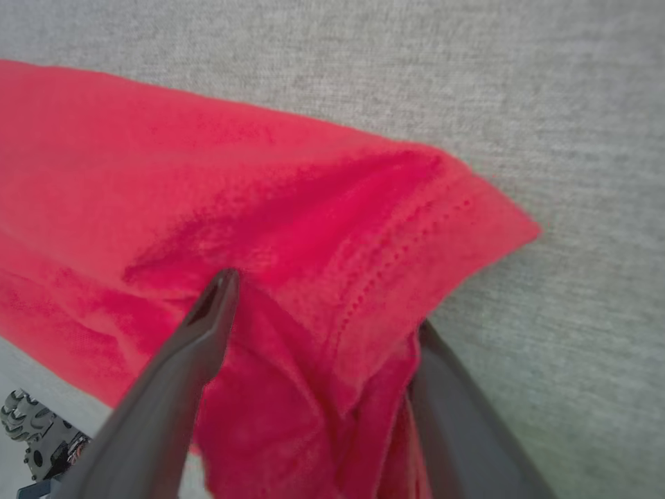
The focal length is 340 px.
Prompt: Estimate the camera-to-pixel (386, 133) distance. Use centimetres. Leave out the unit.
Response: 9.3

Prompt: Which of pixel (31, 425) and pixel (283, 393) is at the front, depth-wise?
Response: pixel (283, 393)

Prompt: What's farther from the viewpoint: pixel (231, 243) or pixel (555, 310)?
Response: pixel (231, 243)

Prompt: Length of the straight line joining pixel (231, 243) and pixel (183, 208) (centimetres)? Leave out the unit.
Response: 1.9

